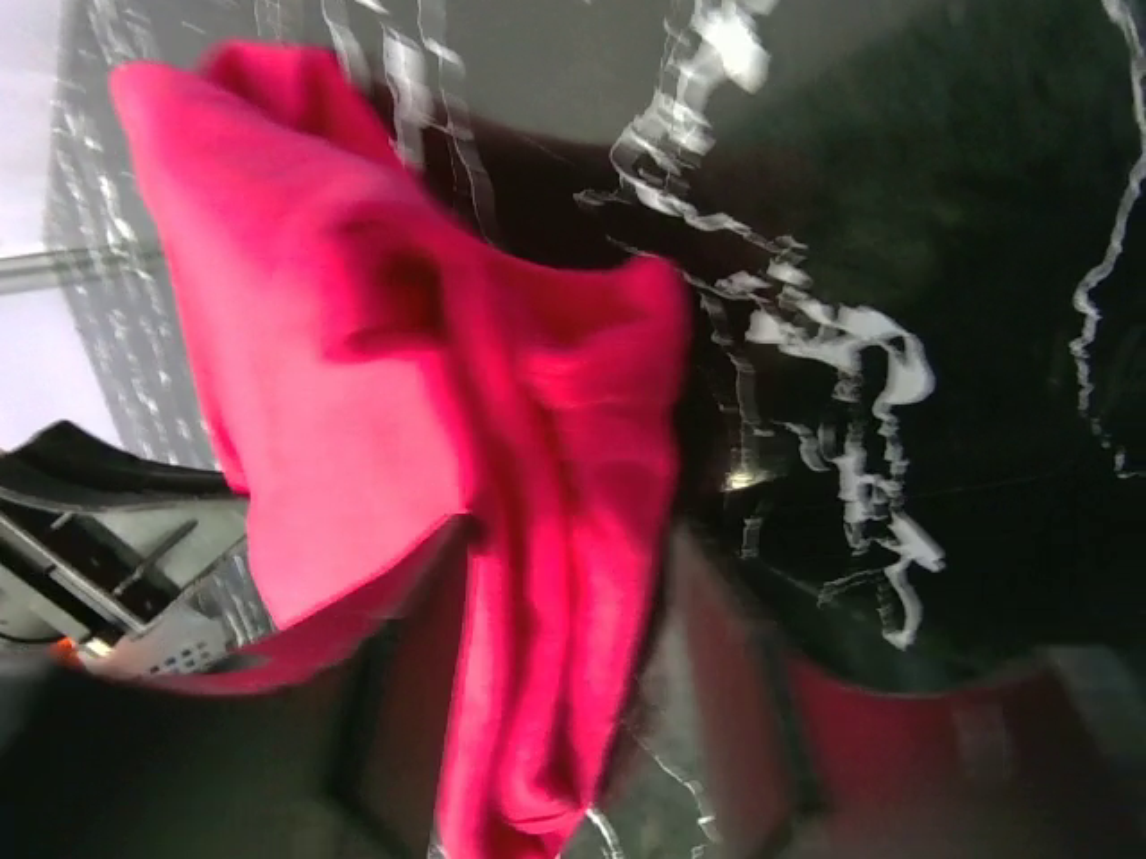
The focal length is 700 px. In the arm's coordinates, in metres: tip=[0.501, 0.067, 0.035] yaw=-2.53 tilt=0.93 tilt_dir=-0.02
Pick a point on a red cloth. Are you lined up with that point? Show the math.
Red cloth: pixel (400, 376)
Going straight down, the gripper lands at: (572, 528)
Offset right in the picture ≈ -0.024 m
Offset up in the picture ≈ 0.033 m
Picture right, in the arm's axes = (cos(yaw), sin(yaw)) = (cos(-2.53), sin(-2.53)) = (-0.819, -0.574)
Picture up, in the arm's axes = (-sin(yaw), cos(yaw)) = (0.574, -0.819)
Move = offset right × picture right + offset up × picture up = -0.024 × (-0.819, -0.574) + 0.033 × (0.574, -0.819) = (0.039, -0.013) m
New position = tip + move = (0.501, 0.067) + (0.039, -0.013) = (0.540, 0.054) m
Length of the move = √(0.039² + (-0.013)²) = 0.041 m
Lined up (within 0.02 m)? 0.041 ≥ 0.02, so no
